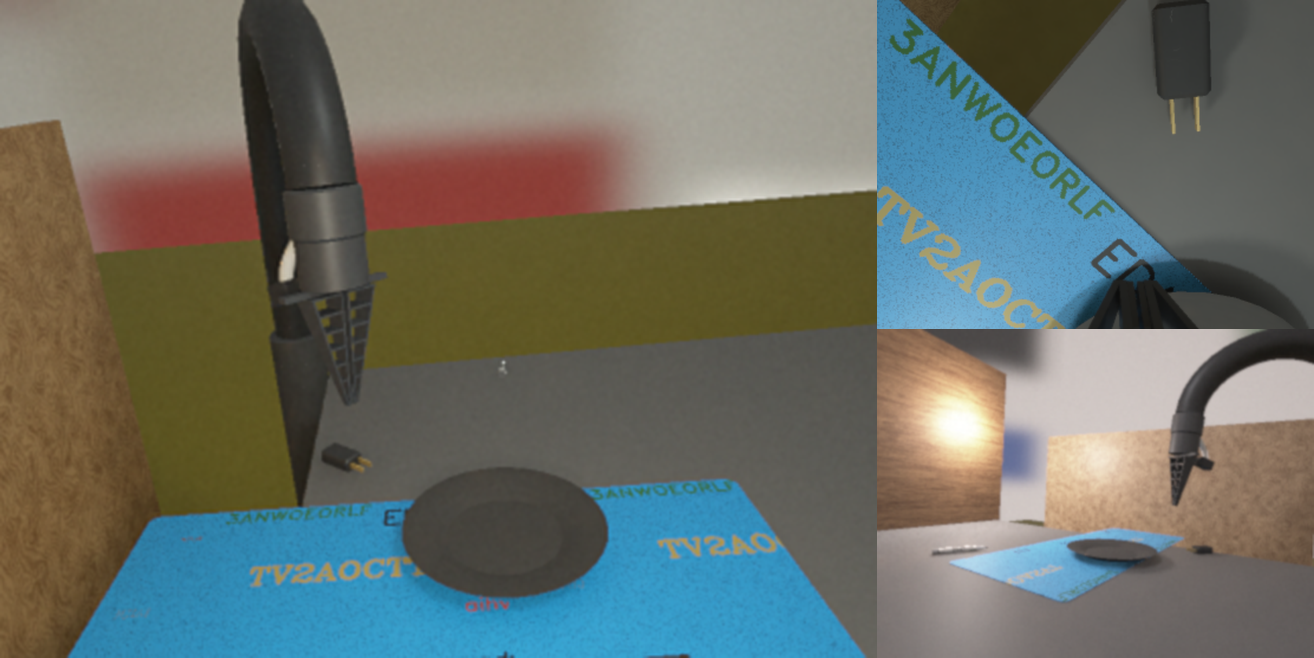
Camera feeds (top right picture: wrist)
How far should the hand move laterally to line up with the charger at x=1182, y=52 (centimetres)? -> 2.8 centimetres to the right.
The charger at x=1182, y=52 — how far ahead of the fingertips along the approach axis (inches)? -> About 3.4 inches.
